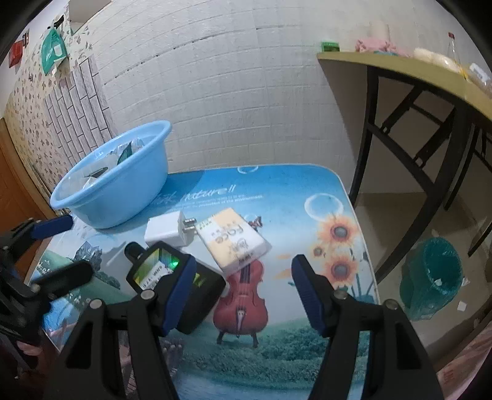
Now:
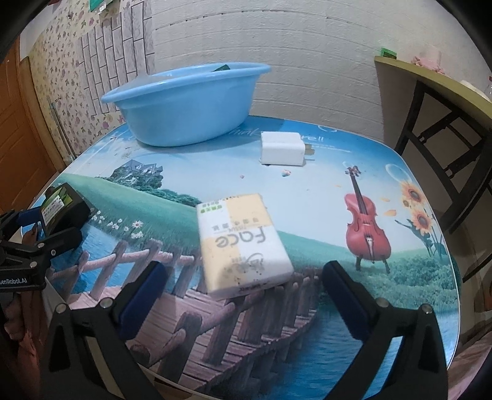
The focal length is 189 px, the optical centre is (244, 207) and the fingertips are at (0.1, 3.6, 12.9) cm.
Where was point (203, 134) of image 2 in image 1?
[128, 214]
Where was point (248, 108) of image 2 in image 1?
[167, 171]
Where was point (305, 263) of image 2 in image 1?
[174, 335]
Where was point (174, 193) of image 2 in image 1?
[106, 275]
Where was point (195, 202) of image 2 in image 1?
[116, 283]
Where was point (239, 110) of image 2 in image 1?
[155, 180]
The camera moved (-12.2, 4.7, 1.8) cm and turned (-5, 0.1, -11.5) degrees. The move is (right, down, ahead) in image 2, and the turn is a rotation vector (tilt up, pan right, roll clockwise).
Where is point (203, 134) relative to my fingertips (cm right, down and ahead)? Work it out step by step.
In image 1: (128, 214)
Lens distortion: too large to triangulate
Depth by eye ≈ 21.5 cm
Right of the camera ≈ -5.0 cm
Down from the camera ≈ -8.8 cm
Offset = (right, down, depth) - fingertips = (-5.0, -8.8, 21.5) - (0.1, 3.6, 12.9) = (-5.1, -12.4, 8.6) cm
Between the fingers? no
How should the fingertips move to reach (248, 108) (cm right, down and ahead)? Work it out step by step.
In image 1: (167, 171)
Lens distortion: too large to triangulate
Depth by eye ≈ 24.4 cm
Right of the camera ≈ 0.6 cm
Down from the camera ≈ -14.1 cm
Offset = (right, down, depth) - fingertips = (0.6, -14.1, 24.4) - (0.1, 3.6, 12.9) = (0.5, -17.7, 11.5) cm
Between the fingers? no
